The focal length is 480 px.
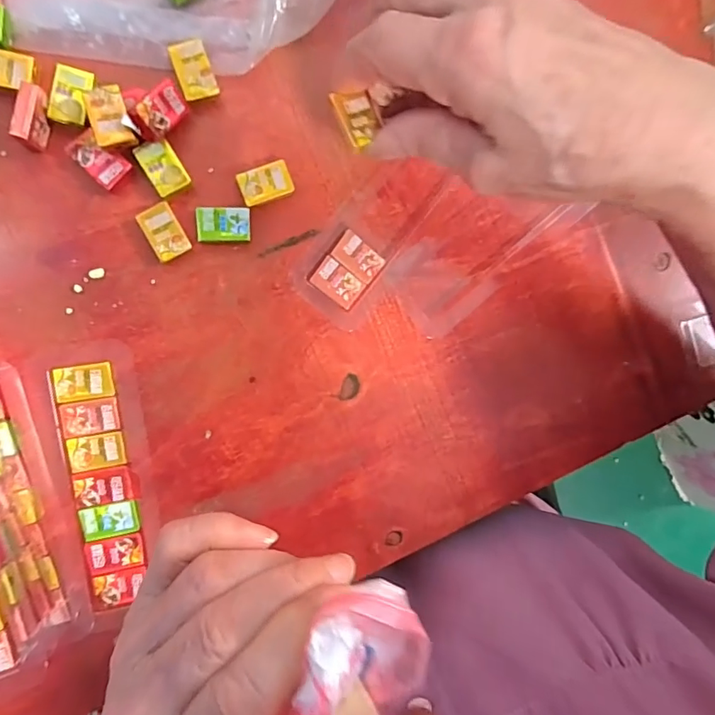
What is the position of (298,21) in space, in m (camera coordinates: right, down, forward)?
(-0.030, -0.169, 0.241)

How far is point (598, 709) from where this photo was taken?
196 mm

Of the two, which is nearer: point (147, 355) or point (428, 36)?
point (428, 36)

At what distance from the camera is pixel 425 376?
26.8 cm

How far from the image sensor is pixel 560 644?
22.1 cm

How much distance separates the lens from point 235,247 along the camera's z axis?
0.247 metres

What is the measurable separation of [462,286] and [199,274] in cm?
14.1

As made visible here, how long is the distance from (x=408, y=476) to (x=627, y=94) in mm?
197

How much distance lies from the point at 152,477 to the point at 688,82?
0.903 ft

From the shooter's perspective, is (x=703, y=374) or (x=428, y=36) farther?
(x=703, y=374)

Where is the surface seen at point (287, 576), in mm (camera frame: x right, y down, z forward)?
(-22, 69, 153)

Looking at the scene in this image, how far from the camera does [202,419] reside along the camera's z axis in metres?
0.248

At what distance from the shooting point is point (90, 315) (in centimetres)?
23.7

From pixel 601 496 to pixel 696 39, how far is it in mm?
1037

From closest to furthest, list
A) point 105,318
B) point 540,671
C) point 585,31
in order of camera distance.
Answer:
1. point 585,31
2. point 540,671
3. point 105,318

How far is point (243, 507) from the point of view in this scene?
0.834 feet

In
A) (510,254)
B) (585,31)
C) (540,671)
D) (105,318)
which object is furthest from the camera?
(510,254)

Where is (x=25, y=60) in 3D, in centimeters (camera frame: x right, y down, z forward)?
(-15.4, -13.8, 22.3)

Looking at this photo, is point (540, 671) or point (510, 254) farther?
point (510, 254)

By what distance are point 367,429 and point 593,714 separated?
155 millimetres

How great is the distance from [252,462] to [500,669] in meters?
0.154

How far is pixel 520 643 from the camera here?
0.748ft

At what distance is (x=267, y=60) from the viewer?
0.804 feet
